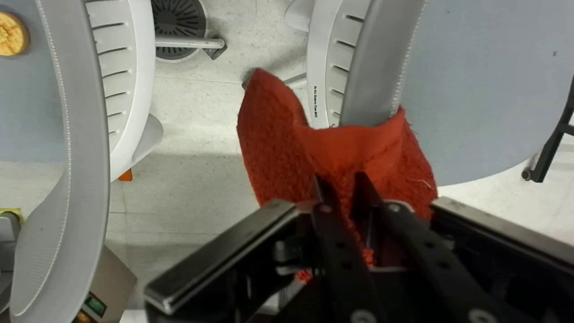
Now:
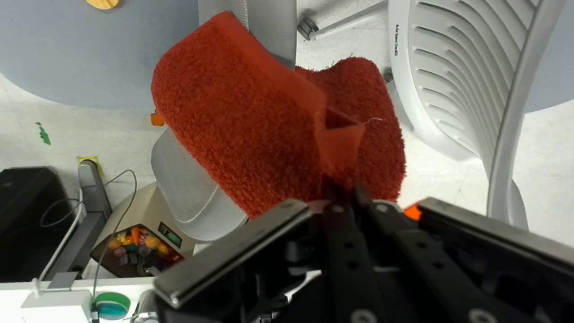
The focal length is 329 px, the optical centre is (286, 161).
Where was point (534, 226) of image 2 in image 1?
hidden
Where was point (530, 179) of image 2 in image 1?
hidden
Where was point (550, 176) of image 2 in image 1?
hidden
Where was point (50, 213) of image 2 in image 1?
out of view
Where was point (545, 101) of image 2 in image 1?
[475, 170]
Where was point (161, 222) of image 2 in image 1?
hidden
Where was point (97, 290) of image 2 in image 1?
out of view
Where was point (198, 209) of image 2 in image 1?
[26, 299]
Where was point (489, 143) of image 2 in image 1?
hidden
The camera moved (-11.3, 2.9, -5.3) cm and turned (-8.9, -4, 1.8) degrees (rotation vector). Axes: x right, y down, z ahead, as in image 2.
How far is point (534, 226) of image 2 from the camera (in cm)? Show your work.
Same point in image 1: hidden, so can't triangulate
Depth by eye ≈ 154.8 cm
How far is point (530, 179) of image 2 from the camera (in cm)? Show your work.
Same point in image 1: hidden, so can't triangulate
Depth by eye ≈ 142.1 cm
